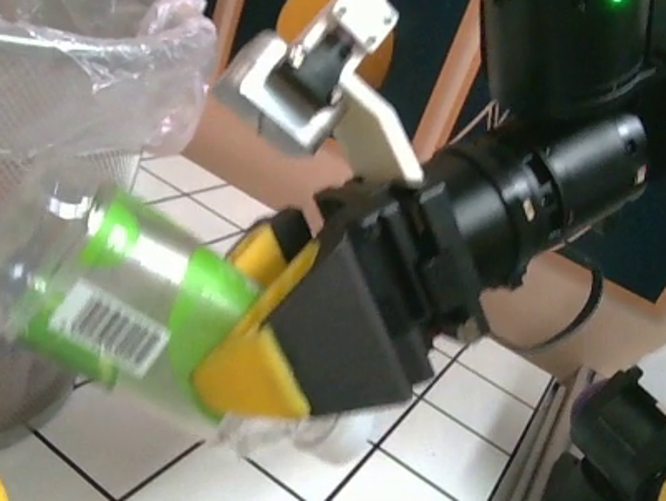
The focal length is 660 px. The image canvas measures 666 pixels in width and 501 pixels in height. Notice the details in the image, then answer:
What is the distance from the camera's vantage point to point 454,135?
2.735ft

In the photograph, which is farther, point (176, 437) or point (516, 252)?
point (176, 437)

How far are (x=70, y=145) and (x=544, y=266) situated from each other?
0.637m

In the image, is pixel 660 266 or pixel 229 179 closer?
pixel 660 266

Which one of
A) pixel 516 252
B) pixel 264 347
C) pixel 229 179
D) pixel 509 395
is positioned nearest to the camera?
pixel 264 347

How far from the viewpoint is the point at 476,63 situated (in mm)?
800

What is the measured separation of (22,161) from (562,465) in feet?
1.701

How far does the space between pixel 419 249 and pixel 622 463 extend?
33.1 cm

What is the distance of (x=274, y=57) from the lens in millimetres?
221

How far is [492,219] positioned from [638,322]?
2.044 ft

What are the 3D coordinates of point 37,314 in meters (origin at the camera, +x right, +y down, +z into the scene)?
(-0.095, 0.021, 0.208)

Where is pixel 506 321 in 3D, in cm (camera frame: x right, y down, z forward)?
(22.5, 9.2, 85.2)

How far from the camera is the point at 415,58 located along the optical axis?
0.836m

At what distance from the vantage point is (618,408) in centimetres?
47.0

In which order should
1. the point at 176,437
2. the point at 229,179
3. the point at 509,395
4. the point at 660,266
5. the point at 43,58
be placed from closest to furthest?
the point at 43,58 < the point at 176,437 < the point at 509,395 < the point at 660,266 < the point at 229,179

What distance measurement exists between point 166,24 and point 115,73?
0.116m

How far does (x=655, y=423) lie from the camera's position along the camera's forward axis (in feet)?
1.484

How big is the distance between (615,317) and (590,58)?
63.3 centimetres

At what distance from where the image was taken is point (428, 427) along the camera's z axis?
0.601 m

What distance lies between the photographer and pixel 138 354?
0.210 metres

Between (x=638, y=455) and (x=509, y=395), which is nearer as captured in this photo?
(x=638, y=455)

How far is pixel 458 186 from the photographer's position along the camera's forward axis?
246mm

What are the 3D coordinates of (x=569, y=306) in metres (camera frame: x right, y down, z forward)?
(0.292, 0.069, 0.811)
